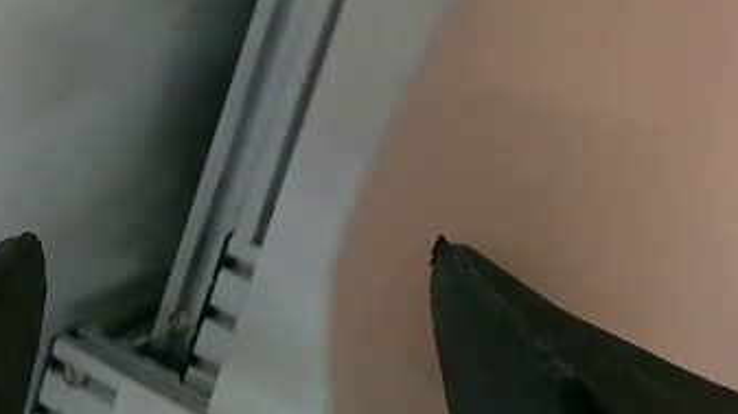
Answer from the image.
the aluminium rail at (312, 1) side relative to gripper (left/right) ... right
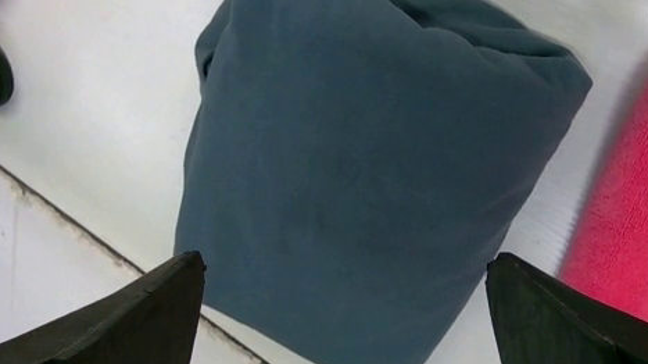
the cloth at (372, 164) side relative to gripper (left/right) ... right
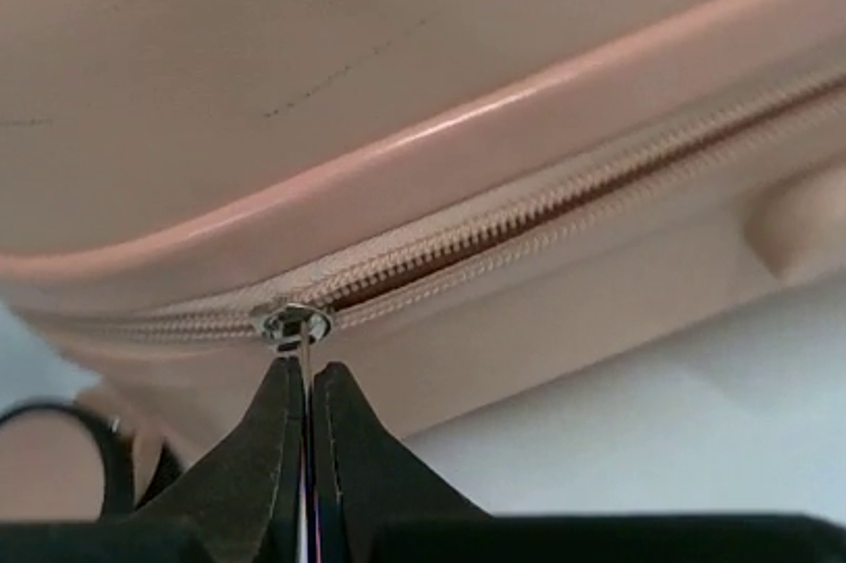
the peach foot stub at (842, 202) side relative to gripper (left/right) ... right
